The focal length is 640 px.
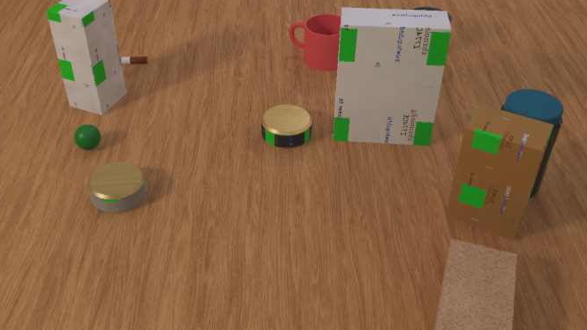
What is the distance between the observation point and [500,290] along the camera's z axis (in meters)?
0.782

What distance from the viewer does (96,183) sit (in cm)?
93.2

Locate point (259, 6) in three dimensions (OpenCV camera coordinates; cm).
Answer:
(-7.6, -36.2, 145.4)

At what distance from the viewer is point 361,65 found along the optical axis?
3.214 ft

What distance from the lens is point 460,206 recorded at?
0.920 m

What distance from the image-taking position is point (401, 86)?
0.999 m

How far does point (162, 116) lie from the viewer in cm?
112.4

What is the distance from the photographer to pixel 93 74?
1068mm

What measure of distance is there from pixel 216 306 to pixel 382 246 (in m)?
0.245

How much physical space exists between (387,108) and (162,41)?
548 millimetres

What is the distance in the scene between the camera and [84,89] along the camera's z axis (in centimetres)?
110.0

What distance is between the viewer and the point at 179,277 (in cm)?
84.7

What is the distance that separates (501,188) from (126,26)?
2.900ft

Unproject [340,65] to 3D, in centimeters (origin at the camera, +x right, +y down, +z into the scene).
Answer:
(7.1, -15.2, 98.2)

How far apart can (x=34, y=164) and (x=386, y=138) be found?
574mm

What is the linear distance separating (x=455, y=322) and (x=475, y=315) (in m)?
0.026

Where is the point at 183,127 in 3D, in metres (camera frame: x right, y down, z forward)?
(-0.191, -0.065, 1.099)
